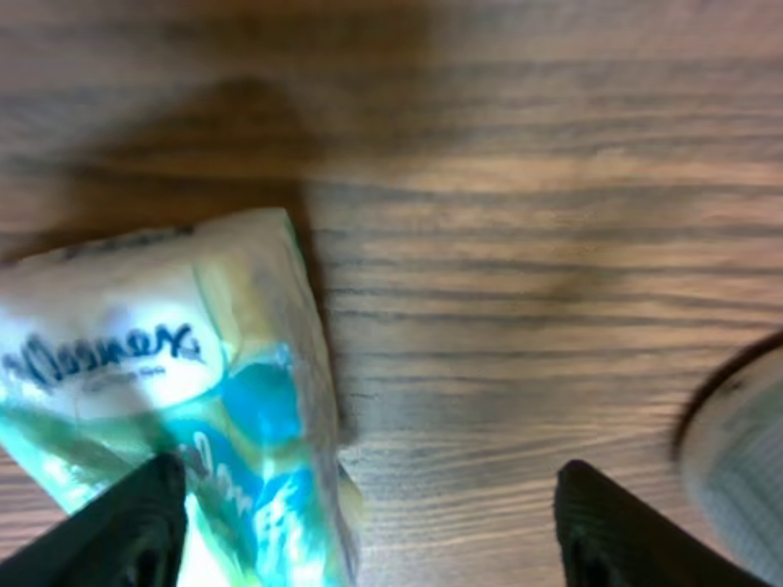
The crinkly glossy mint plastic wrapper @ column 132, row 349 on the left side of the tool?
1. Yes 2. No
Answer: 1.
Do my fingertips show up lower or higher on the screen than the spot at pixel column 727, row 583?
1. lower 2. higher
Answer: 2.
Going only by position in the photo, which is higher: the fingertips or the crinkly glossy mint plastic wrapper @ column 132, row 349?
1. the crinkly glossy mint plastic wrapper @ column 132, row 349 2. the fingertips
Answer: 1.
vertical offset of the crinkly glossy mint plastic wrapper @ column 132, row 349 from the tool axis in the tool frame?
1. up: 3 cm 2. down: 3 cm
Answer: 1.
